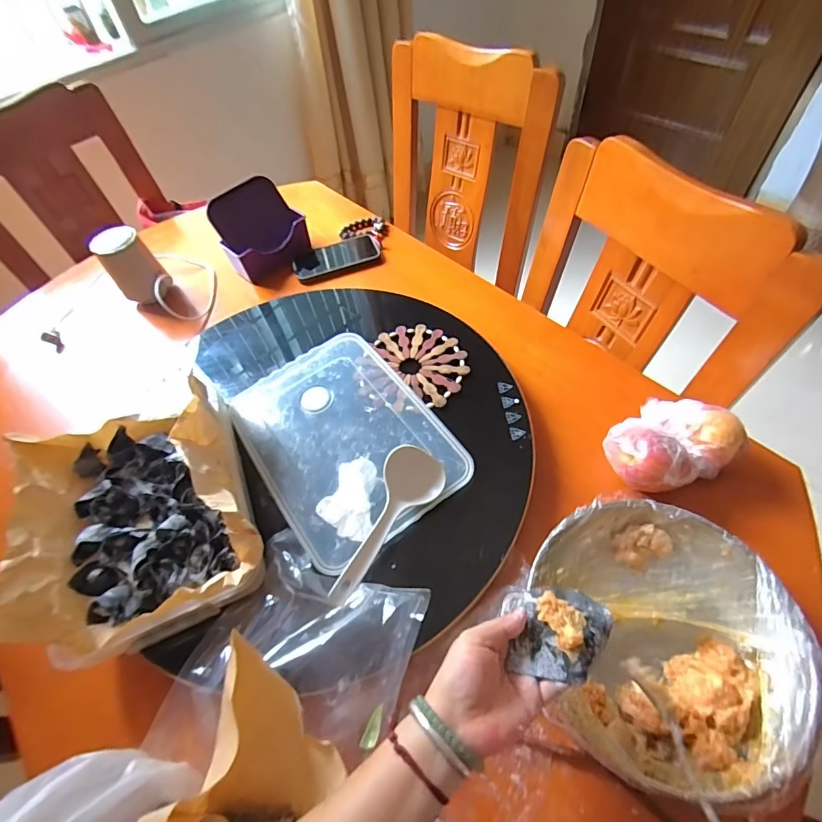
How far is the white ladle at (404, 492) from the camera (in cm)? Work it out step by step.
Opposite edges: (409, 445), (341, 606)
Actual size ≈ 20.7 cm
Size in the image = √((409 − 341)² + (606 − 445)²) = 175 px
Focal length ≈ 440 px
Distance = focal length × actual size ÷ size in the image = 440 × 20.7 ÷ 175 = 52.0 cm
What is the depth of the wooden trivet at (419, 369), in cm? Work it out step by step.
Opposite edges: (380, 333), (447, 403)
Actual size ≈ 15.2 cm
Size in the image = √((447 − 380)² + (403 − 333)²) = 97 px
Distance = focal length × actual size ÷ size in the image = 440 × 15.2 ÷ 97 = 68.9 cm
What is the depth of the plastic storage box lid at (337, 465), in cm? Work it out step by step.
Opposite edges: (290, 361), (404, 530)
Actual size ≈ 29.0 cm
Size in the image = √((404 − 290)² + (530 − 361)²) = 204 px
Distance = focal length × actual size ÷ size in the image = 440 × 29.0 ÷ 204 = 62.5 cm
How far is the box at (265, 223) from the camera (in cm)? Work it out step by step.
Opposite edges: (235, 185), (283, 270)
Actual size ≈ 20.3 cm
Size in the image = √((283 − 235)² + (270 − 185)²) = 98 px
Distance = focal length × actual size ÷ size in the image = 440 × 20.3 ÷ 98 = 91.1 cm
